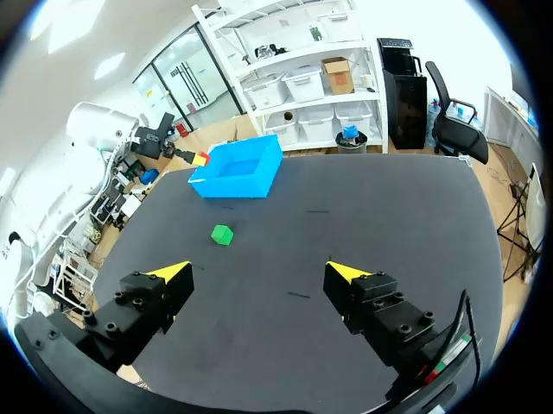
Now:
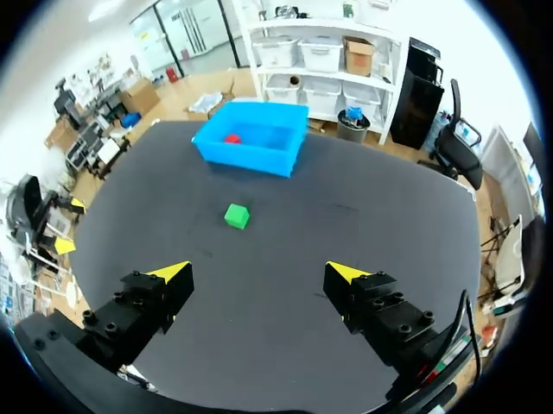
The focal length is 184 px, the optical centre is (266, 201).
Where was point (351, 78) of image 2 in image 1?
[338, 98]
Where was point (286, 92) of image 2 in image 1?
[284, 129]
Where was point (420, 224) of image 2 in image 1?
[403, 209]
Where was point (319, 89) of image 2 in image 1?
[313, 118]
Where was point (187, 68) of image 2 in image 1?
[196, 121]
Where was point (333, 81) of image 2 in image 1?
[324, 107]
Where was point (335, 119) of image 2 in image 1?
[334, 143]
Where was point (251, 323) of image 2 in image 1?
[233, 325]
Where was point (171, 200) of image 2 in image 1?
[176, 232]
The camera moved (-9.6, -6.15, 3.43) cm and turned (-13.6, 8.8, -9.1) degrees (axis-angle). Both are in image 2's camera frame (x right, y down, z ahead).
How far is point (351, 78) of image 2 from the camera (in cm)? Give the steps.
Same point in image 1: (338, 98)
Lens distortion: too large to triangulate
Depth by eye ≈ 94.5 cm
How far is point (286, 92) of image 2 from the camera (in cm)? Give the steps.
Same point in image 1: (284, 129)
Lens distortion: too large to triangulate
Depth by eye ≈ 130.0 cm
